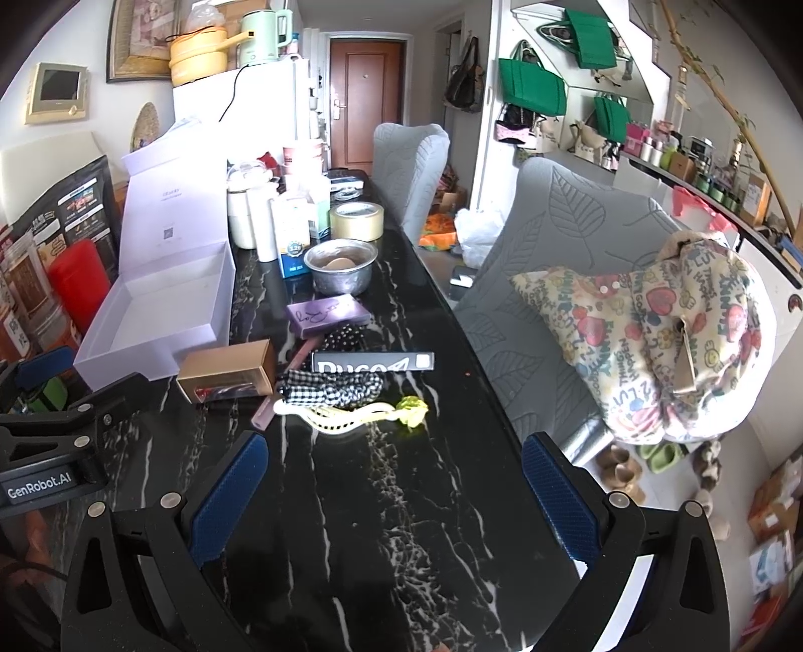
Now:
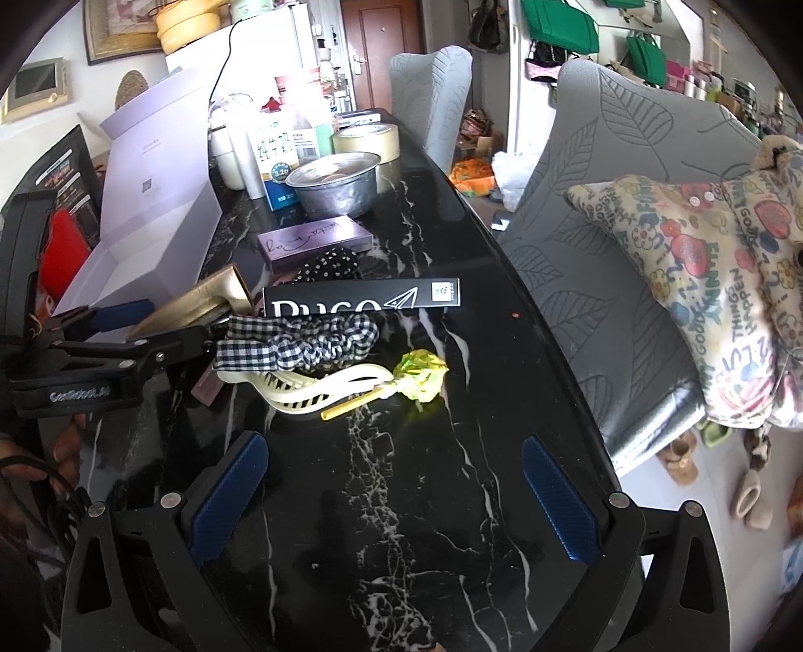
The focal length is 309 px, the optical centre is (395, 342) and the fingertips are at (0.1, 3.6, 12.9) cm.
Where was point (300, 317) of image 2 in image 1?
[335, 373]
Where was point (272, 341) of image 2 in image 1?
[322, 387]
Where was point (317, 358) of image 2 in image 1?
[348, 399]
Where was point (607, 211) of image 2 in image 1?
[537, 299]
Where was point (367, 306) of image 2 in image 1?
[378, 368]
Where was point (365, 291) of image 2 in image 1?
[375, 358]
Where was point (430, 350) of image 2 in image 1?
[416, 395]
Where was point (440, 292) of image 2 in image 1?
[422, 361]
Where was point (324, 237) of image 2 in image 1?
[338, 314]
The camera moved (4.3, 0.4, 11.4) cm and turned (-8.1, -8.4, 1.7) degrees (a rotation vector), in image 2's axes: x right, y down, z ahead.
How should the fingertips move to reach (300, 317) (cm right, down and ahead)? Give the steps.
In image 1: (335, 373)
Lens distortion: small
Without the rotation = (335, 373) rotated by (8.1, 8.4, -1.7) degrees = (382, 330)
Disparity in x = 382 - 300 = 82 px
Pixels from centre = 382 - 395 = -13 px
Depth = (focal length × move right - pixels from centre × move ahead) / disparity = (309 × 4.3 - (-13) × 11.4) / 82 = (1328.7 - (-148.2)) / 82 = 1476.9 / 82 = 18.0 cm
Right of the camera ≈ -5.7 cm
Down from the camera ≈ -1.5 cm
From the fingertips = (right, down, depth) - fingertips = (-5.7, -1.5, 18.0) - (0.1, 3.6, 12.9) = (-5.8, -5.1, 5.1) cm
Between the fingers? no
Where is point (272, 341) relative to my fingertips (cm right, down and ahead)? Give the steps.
In image 1: (322, 387)
Lens distortion: small
Without the rotation = (322, 387) rotated by (8.1, 8.4, -1.7) degrees = (370, 344)
Disparity in x = 370 - 272 = 98 px
Pixels from centre = 370 - 395 = -25 px
Depth = (focal length × move right - pixels from centre × move ahead) / disparity = (309 × 4.3 - (-25) × 11.4) / 98 = (1328.7 - (-285)) / 98 = 1613.7 / 98 = 16.5 cm
Right of the camera ≈ -6.9 cm
Down from the camera ≈ -0.1 cm
From the fingertips = (right, down, depth) - fingertips = (-6.9, -0.1, 16.5) - (0.1, 3.6, 12.9) = (-7.0, -3.7, 3.6) cm
Between the fingers? no
